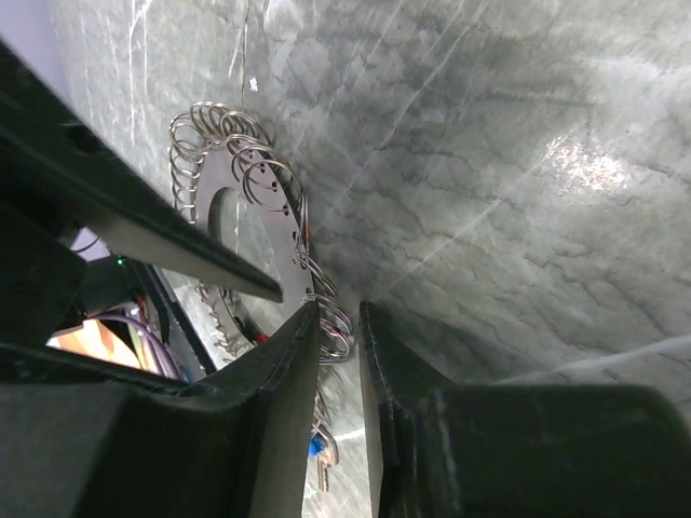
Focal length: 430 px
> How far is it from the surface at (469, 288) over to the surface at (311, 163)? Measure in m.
0.075 metres
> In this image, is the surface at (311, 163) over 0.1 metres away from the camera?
yes
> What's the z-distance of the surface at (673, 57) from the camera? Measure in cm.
6.5 centimetres
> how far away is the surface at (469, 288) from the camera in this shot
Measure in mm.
112 millimetres
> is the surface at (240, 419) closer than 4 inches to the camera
yes
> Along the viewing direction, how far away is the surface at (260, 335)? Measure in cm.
24.3 centimetres
